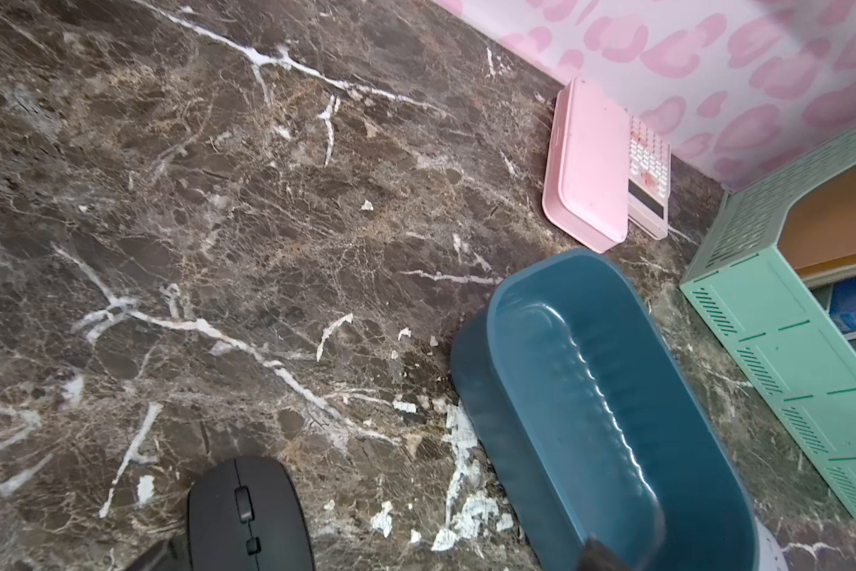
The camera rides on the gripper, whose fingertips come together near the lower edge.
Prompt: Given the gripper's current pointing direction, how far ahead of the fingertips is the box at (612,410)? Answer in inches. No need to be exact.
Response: about 9in

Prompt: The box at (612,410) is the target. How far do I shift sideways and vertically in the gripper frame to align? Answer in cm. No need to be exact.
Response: right by 20cm / down by 12cm

